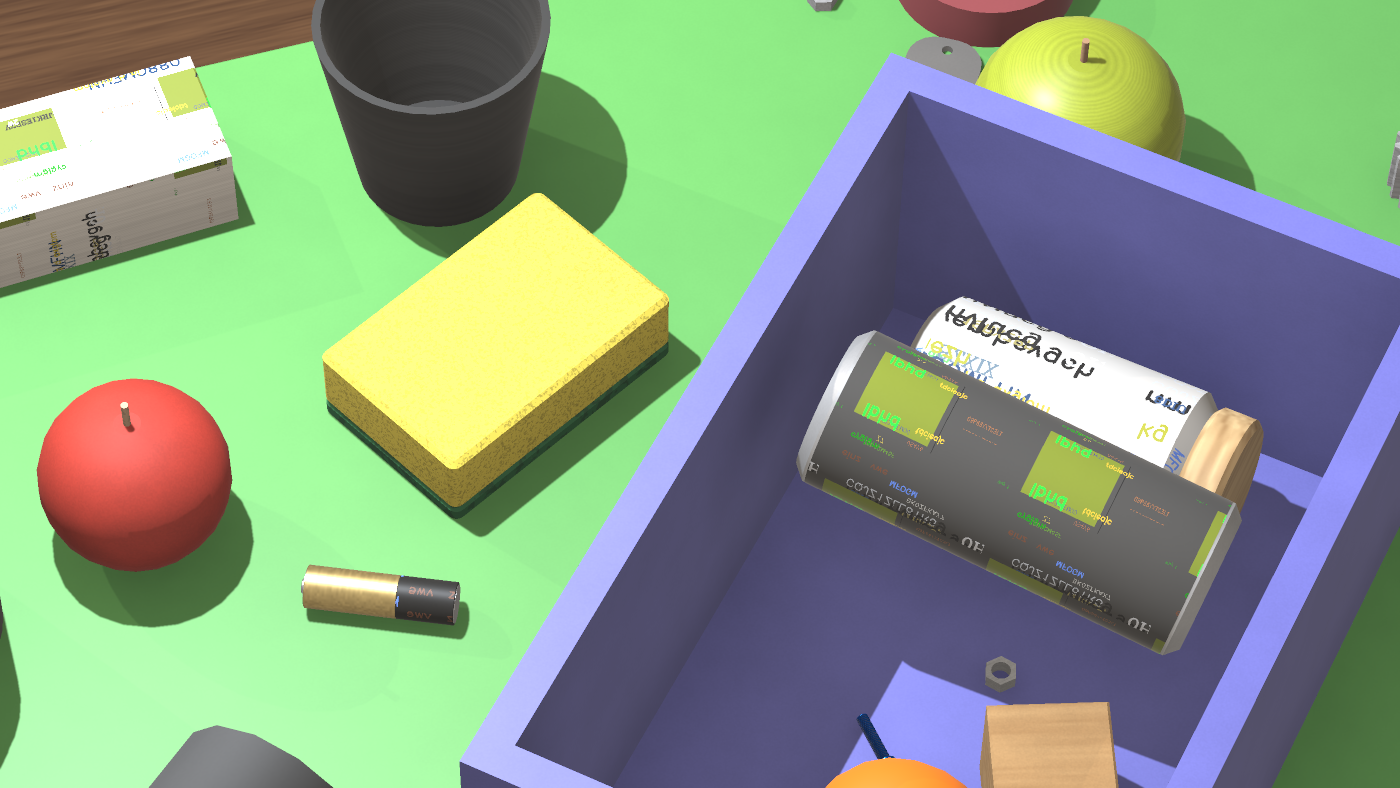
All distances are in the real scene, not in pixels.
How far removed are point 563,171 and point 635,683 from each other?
0.243 m

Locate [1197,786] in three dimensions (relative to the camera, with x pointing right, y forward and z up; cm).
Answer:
(14.5, 138.3, -11.4)

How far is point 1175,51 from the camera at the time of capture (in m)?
1.702

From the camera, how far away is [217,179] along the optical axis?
1630mm

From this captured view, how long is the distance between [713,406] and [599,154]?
23.2 centimetres

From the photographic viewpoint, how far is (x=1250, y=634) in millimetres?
1414

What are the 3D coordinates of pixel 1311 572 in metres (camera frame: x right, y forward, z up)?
(0.184, 1.427, -0.054)

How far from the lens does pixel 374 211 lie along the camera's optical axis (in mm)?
1655

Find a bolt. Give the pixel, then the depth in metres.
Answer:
(872, 737), 1.523 metres

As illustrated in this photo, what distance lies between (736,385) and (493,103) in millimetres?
171

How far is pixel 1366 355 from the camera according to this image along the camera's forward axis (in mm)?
1530

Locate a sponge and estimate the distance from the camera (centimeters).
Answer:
[496,354], 158.0 centimeters

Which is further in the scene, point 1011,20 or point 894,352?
point 1011,20

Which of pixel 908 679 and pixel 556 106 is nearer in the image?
pixel 908 679

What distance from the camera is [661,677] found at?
59.92 inches

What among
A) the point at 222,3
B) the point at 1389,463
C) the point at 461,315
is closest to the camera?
the point at 1389,463

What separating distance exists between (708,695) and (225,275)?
239mm

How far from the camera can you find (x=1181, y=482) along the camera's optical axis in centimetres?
148.5

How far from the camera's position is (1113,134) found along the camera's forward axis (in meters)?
1.602
